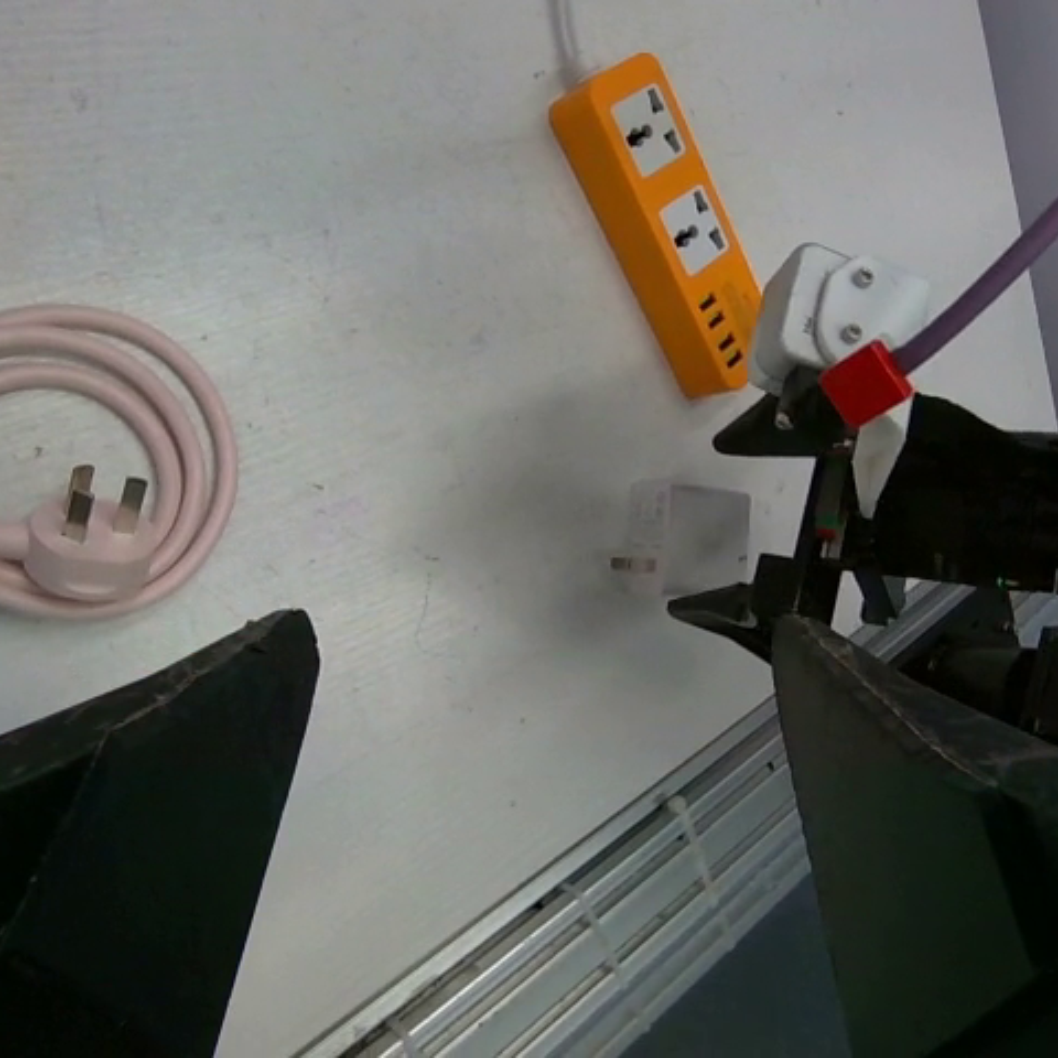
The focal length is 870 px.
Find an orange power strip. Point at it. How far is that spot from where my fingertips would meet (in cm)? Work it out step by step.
Where the fingertips would meet: pixel (540, 634), depth ≈ 14.9 cm
Orange power strip: pixel (620, 126), depth ≈ 38.4 cm
Ahead = object depth − fingertip depth = 38.4 − 14.9 = 23.5 cm
Right of the fingertips ≈ 2.7 cm
Down from the fingertips ≈ -20.0 cm
Distance = √(ahead² + right² + down²) = √(23.5² + 2.7² + (-20.0)²) = 31.0 cm
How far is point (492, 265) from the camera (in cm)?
38.2
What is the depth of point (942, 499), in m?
0.297
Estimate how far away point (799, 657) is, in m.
0.132
